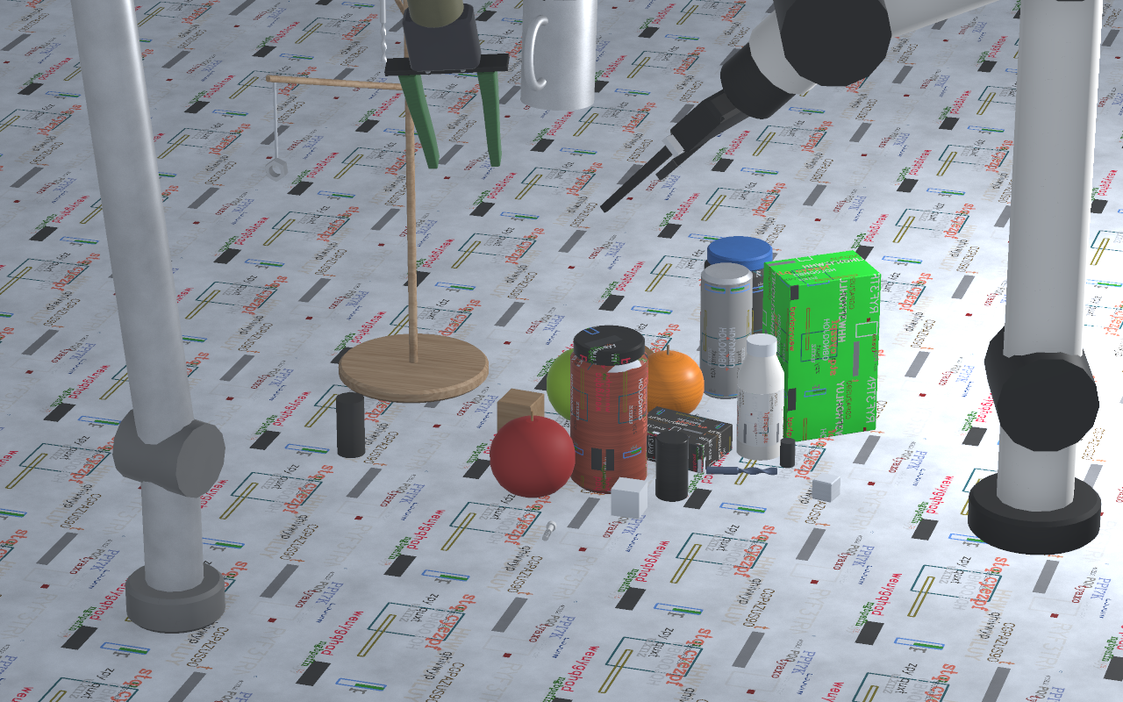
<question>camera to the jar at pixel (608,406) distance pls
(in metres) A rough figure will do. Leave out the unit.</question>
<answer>3.7</answer>
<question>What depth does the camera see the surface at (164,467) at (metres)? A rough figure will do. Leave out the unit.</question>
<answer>3.5</answer>
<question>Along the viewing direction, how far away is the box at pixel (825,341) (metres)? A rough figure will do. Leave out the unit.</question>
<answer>3.9</answer>
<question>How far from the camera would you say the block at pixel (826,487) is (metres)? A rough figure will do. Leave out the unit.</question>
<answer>3.8</answer>
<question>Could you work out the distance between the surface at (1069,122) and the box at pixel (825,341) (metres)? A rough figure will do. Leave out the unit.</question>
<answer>0.4</answer>
